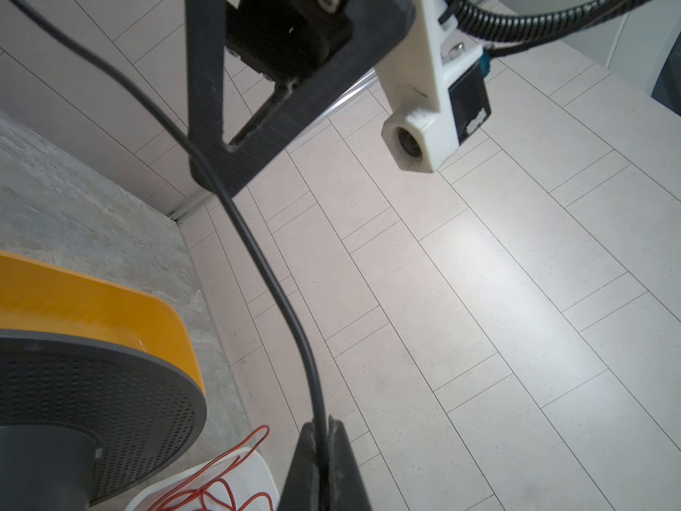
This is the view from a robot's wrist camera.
depth reading for the spot at pixel (361, 231) (cm): 64.0
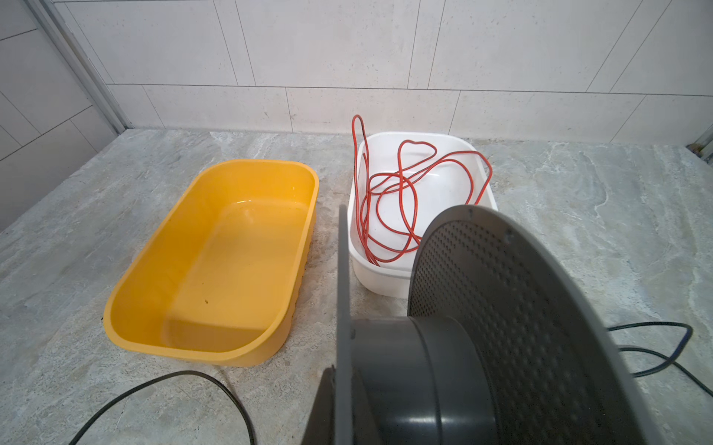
depth reading for the spot at pixel (603, 100) (cm): 44.5
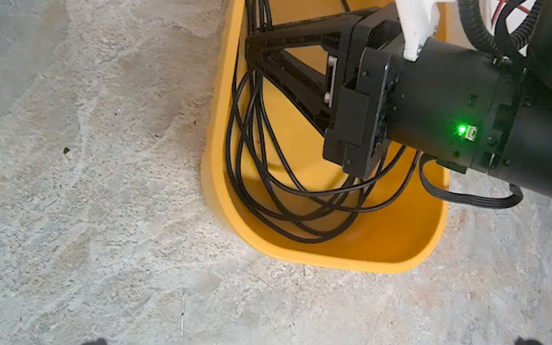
depth reading for the spot at pixel (247, 107) (cm): 28.7
